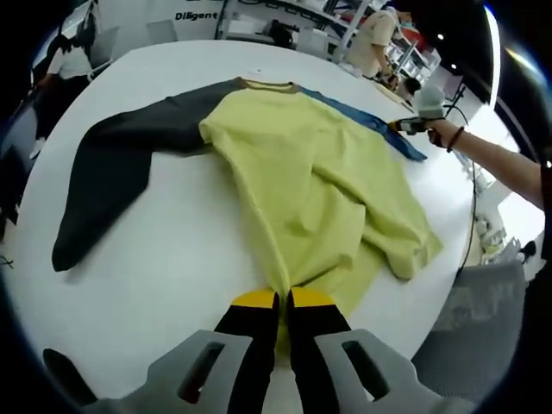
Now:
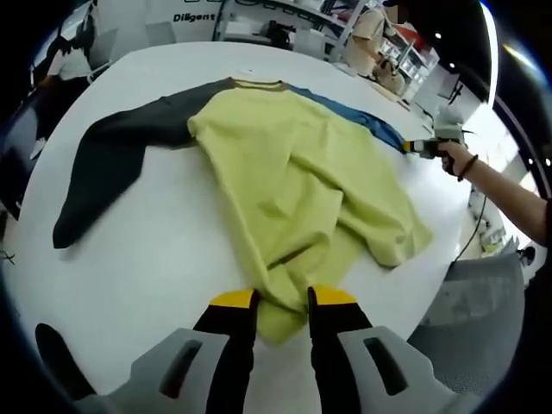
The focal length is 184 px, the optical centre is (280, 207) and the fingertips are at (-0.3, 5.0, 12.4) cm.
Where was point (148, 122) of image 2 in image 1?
[154, 124]
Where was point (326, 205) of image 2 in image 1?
[350, 221]
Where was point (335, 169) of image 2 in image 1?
[357, 181]
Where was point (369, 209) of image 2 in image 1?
[389, 222]
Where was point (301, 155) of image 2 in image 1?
[323, 166]
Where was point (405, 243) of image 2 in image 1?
[420, 254]
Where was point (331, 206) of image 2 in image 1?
[355, 222]
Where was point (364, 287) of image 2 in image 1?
[382, 302]
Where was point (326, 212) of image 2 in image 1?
[350, 229]
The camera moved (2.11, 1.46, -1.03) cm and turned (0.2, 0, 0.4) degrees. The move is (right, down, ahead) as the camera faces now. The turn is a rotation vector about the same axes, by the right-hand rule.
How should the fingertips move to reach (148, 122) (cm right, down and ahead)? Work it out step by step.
In image 1: (154, 124)
Lens distortion: too large to triangulate
Depth by eye: about 16.6 cm
Right of the camera: about -16.3 cm
Down from the camera: about -10.6 cm
From the fingertips = (right, down, depth) - fingertips = (-16.3, -10.6, 16.6) - (-0.3, 5.0, 12.4) = (-16.0, -15.6, 4.2) cm
Would the fingertips close on that exact spot? no
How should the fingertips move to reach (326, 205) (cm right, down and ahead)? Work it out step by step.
In image 1: (350, 221)
Lens distortion: too large to triangulate
Depth by eye: about 17.4 cm
Right of the camera: about 4.5 cm
Down from the camera: about -0.2 cm
From the fingertips = (right, down, depth) - fingertips = (4.5, -0.2, 17.4) - (-0.3, 5.0, 12.4) = (4.8, -5.2, 5.0) cm
Would the fingertips close on that exact spot? no
